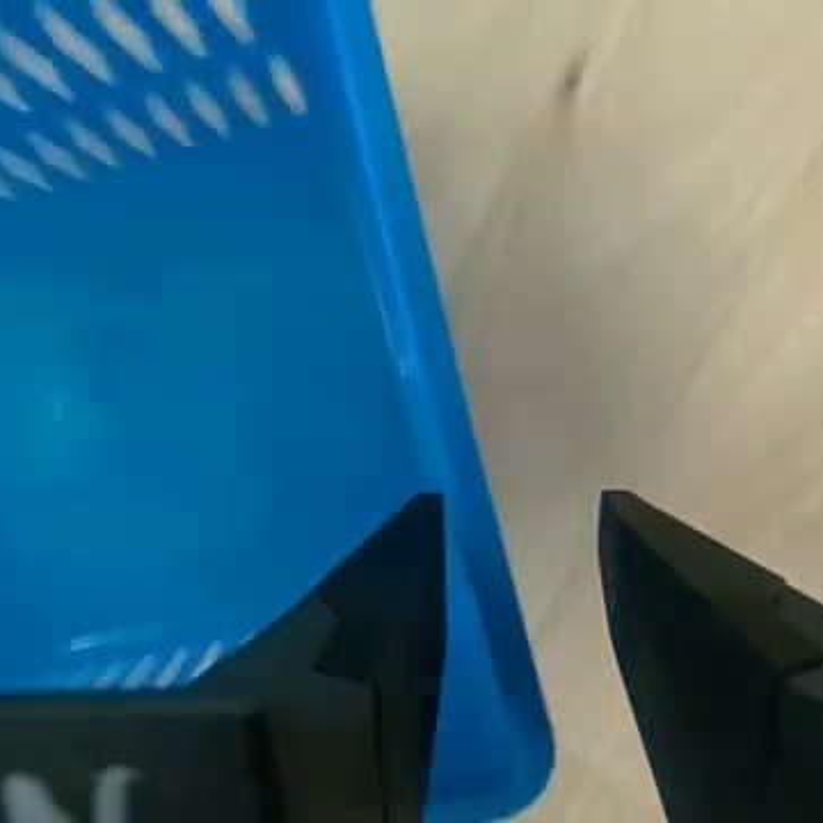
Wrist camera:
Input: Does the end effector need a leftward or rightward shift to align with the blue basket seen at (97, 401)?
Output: Left
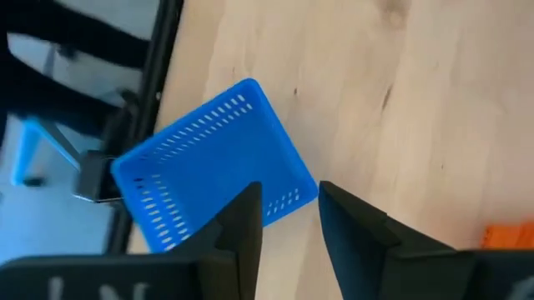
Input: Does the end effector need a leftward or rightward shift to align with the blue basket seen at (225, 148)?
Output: Left
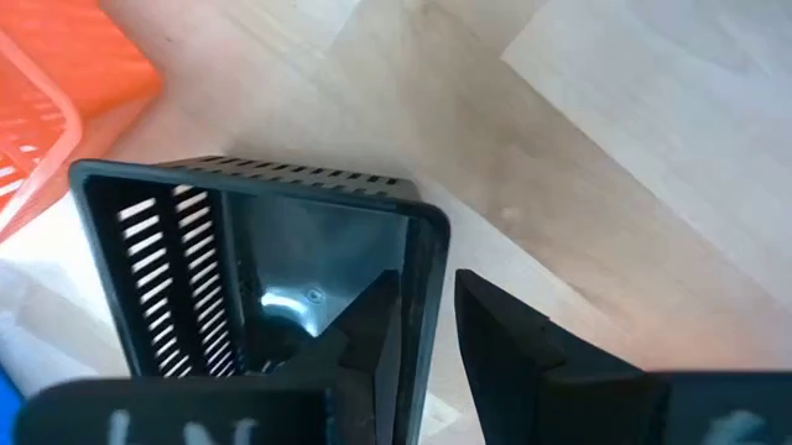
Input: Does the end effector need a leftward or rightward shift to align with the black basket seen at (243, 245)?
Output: Left
